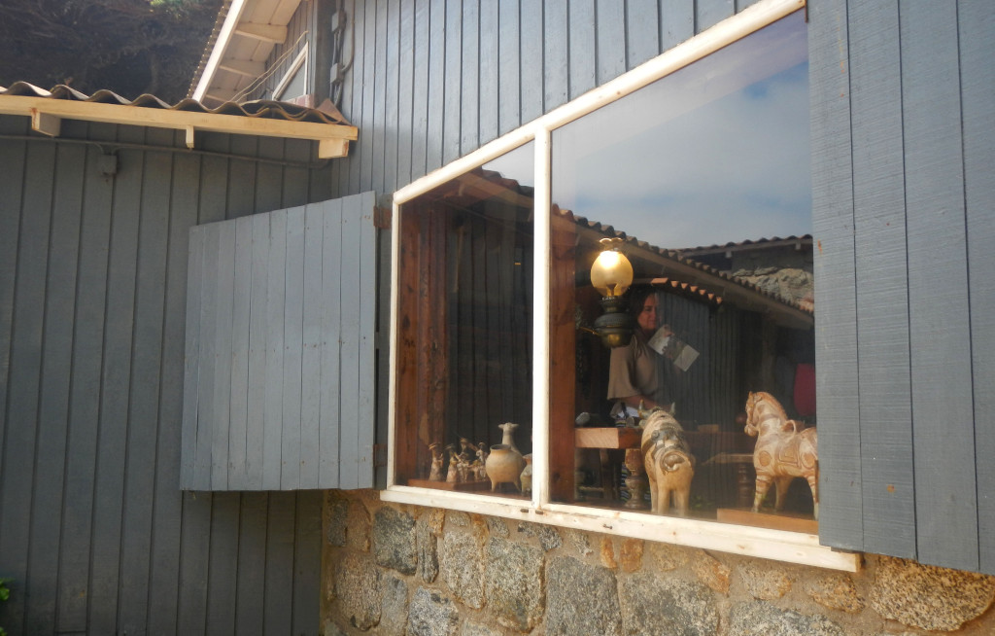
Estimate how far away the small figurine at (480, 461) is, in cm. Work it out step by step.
Endpoints: (481, 441), (481, 481)
Actual size ≈ 17.9 cm
Size in pixels = 481 - 441 = 40 px
Focal length ≈ 840 px
Depth = focal length * actual size / size in pixels = 840 * 17.9 / 40 = 375.9 cm
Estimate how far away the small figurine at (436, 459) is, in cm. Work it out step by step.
Endpoints: (436, 442), (436, 481)
Actual size ≈ 18.9 cm
Size in pixels = 481 - 442 = 39 px
Depth = focal length * actual size / size in pixels = 840 * 18.9 / 39 = 407.1 cm
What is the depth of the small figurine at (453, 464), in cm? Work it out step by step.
Endpoints: (454, 445), (452, 484)
Actual size ≈ 18.0 cm
Size in pixels = sqrt((454 - 452)^2 + (484 - 445)^2) = 39 px
Depth = focal length * actual size / size in pixels = 840 * 18.0 / 39 = 387.7 cm
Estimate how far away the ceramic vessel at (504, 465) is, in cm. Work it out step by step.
Endpoints: (496, 444), (496, 491)
Actual size ≈ 19.8 cm
Size in pixels = 491 - 444 = 47 px
Depth = focal length * actual size / size in pixels = 840 * 19.8 / 47 = 353.9 cm
